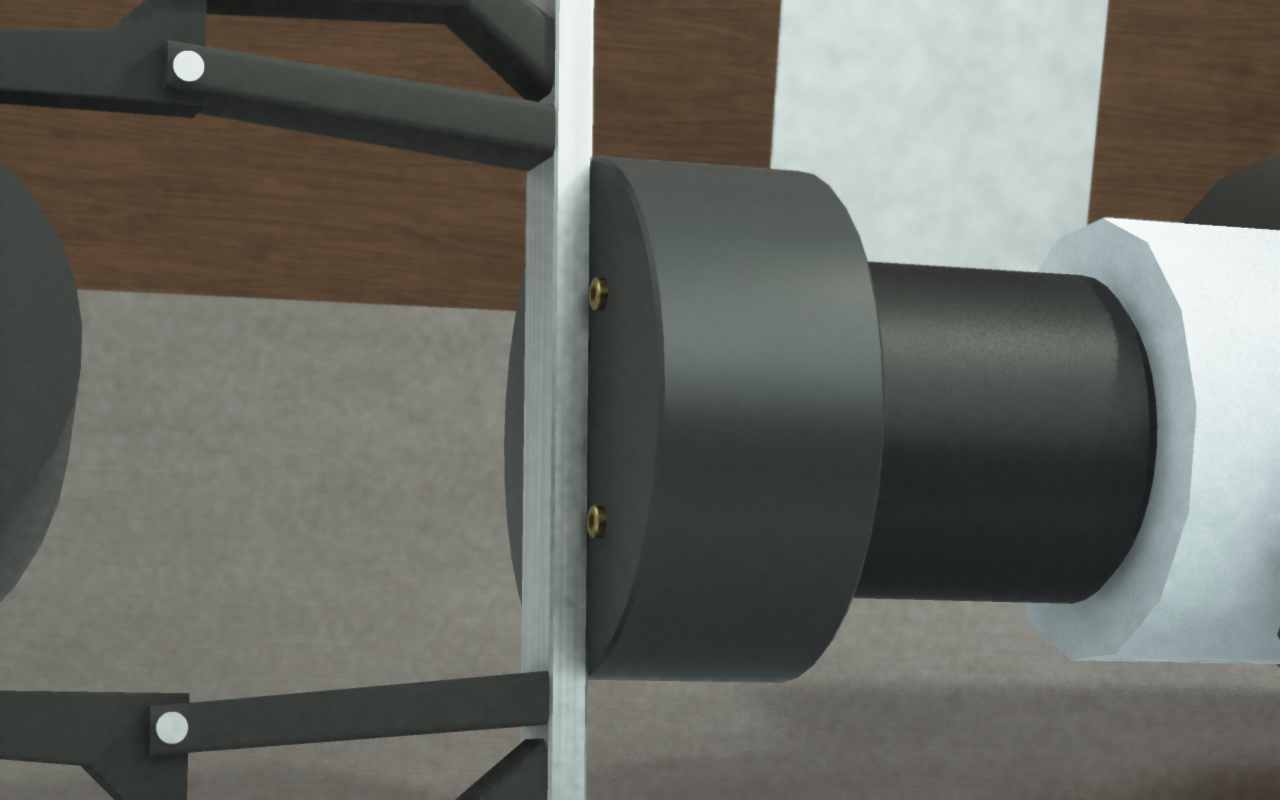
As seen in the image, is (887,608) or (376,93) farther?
(887,608)

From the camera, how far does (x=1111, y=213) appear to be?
4059mm

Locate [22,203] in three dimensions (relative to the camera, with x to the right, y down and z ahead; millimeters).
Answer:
(-79, -25, 383)

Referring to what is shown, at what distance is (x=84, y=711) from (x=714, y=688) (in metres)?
0.169

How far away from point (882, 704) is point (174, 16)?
202mm

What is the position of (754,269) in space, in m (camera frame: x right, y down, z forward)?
(0.016, -0.019, 0.432)

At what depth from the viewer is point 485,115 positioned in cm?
45.0

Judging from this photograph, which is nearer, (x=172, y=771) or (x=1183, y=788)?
(x=172, y=771)

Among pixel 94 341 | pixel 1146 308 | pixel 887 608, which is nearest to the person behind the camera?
pixel 1146 308

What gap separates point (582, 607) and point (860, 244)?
68 millimetres

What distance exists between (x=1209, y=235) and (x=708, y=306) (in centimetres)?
9.9

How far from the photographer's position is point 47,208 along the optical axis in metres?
4.313

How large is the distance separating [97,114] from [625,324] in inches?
154.47

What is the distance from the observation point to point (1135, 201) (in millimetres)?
4050

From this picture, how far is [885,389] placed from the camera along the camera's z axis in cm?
44.6

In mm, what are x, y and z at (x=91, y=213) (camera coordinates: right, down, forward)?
(-787, -268, 4303)

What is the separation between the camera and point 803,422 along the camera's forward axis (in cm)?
42.7

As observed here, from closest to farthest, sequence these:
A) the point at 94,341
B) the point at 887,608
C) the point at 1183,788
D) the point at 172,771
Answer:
the point at 172,771, the point at 1183,788, the point at 887,608, the point at 94,341

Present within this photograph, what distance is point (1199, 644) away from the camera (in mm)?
474

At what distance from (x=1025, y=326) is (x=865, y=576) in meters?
0.045

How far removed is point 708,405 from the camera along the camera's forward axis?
1.385 ft

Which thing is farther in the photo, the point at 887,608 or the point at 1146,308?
the point at 887,608

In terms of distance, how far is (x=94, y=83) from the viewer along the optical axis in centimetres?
43.5
